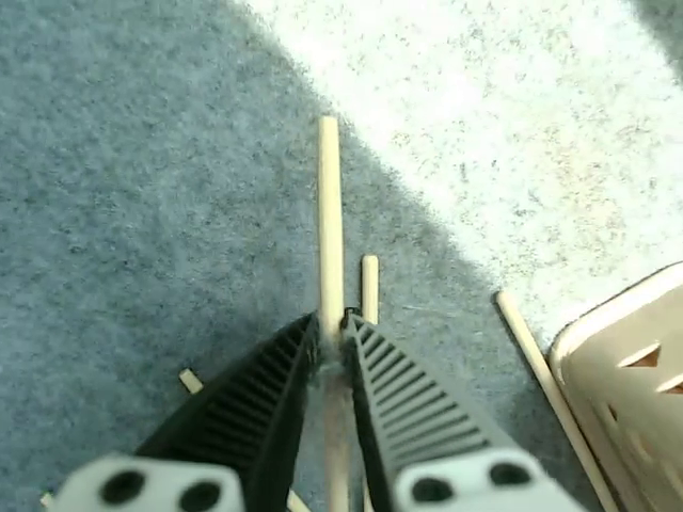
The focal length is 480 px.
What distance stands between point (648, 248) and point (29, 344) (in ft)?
0.73

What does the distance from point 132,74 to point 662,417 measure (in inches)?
7.25

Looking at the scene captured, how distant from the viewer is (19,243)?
15.2cm

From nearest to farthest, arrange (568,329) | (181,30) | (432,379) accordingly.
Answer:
(432,379) → (181,30) → (568,329)

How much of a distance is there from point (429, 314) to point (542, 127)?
7.6 centimetres

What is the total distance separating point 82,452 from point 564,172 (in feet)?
0.66

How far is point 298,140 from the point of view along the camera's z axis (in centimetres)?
15.4

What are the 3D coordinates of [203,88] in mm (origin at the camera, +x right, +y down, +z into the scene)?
(-42, -51, 146)

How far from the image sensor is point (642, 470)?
16.0 centimetres

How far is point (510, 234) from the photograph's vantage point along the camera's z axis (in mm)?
174

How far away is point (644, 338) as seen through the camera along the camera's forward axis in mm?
165

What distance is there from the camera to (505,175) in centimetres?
16.7

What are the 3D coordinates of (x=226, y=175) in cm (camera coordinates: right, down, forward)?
(-3.7, -2.6, 15.4)

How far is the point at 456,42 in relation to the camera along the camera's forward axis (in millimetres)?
152

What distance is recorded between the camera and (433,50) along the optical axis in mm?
152

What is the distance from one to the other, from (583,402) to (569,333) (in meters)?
0.03

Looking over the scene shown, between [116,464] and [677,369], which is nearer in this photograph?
[116,464]

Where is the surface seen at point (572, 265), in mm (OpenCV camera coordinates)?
(86, 3, 181)

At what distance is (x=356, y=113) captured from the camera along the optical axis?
0.507 feet

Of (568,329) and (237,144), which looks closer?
(237,144)

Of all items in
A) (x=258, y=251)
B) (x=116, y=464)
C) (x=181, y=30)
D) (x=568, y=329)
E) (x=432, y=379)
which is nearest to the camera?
(x=116, y=464)

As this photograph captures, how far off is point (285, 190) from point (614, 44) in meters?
0.12
